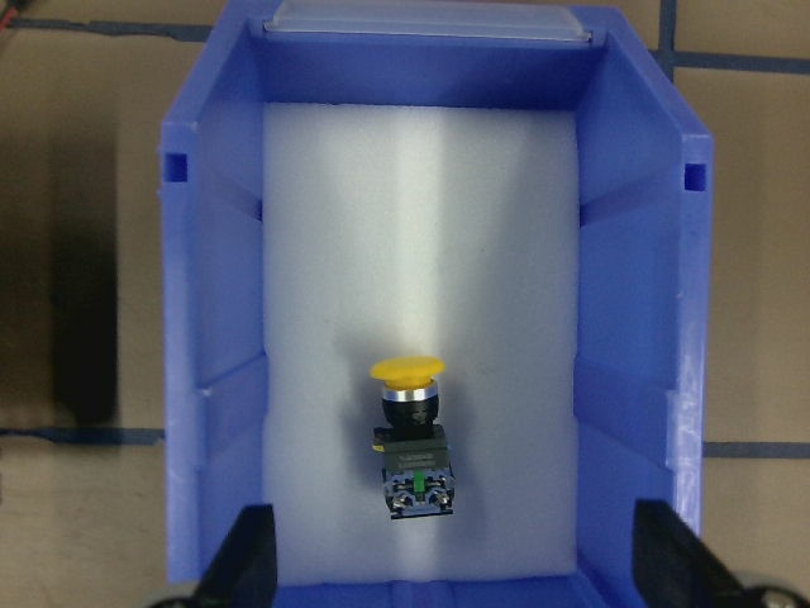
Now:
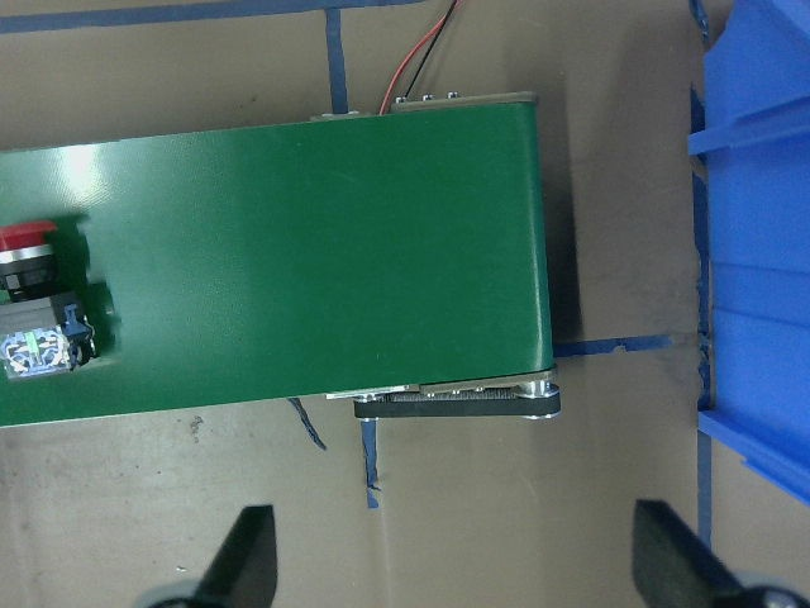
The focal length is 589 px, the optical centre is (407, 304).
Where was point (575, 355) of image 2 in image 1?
[110, 443]
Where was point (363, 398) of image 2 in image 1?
out of view
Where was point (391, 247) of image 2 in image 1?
out of view
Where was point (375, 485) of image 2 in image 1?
out of view
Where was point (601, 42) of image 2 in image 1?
[166, 95]
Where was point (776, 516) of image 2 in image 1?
out of view
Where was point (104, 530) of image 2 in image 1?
out of view
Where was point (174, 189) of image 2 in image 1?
out of view
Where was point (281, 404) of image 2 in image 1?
out of view
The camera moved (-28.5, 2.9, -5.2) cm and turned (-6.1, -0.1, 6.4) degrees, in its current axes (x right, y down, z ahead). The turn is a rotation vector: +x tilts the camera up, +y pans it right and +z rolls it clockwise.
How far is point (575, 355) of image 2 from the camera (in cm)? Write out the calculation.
Same point in image 1: (110, 443)
Lens distortion: small
Without the rotation = (110, 443) rotated by (6.1, 0.1, -6.4) degrees = (131, 409)
Parallax in x = 131 - 575 = -444 px
Pixels from centre = 131 - 407 = -276 px
Depth = (focal length * move right - pixels from centre * move ahead) / parallax = (589 * (-28.5) - (-276) * (-5.2)) / (-444) = (-16786.5 - 1435.2) / (-444) = -18221.7 / (-444) = 41.0 cm
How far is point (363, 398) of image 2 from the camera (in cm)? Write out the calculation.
Same point in image 1: out of view, so can't triangulate
Depth ~ 36.8 cm
